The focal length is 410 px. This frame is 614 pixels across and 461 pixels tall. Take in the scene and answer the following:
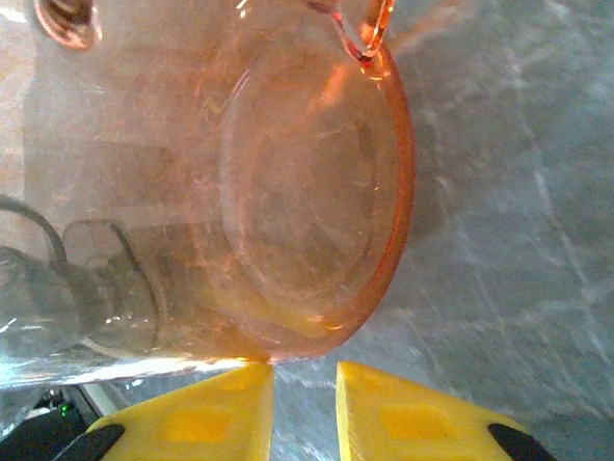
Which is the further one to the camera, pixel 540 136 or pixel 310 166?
pixel 310 166

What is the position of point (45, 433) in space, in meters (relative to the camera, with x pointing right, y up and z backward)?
(-0.214, -0.166, -0.328)

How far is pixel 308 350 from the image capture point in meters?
0.114

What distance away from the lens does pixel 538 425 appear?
79 mm

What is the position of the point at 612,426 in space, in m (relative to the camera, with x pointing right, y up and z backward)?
(0.053, -0.034, -0.070)

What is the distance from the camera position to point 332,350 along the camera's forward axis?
0.119m

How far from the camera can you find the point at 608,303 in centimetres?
6.9

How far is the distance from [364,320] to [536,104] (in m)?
0.064

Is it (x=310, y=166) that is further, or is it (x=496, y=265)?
(x=310, y=166)

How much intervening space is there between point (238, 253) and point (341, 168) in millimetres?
39

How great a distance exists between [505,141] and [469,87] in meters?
0.014

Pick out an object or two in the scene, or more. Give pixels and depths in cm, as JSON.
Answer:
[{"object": "orange dripper", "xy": [310, 200], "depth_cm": 10.5}]

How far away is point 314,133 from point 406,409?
67 millimetres

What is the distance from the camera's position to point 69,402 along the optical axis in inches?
13.92

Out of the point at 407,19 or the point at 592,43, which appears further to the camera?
the point at 407,19

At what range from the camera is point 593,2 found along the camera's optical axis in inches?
2.63

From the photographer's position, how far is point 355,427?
0.214 feet

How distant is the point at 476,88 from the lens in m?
0.082
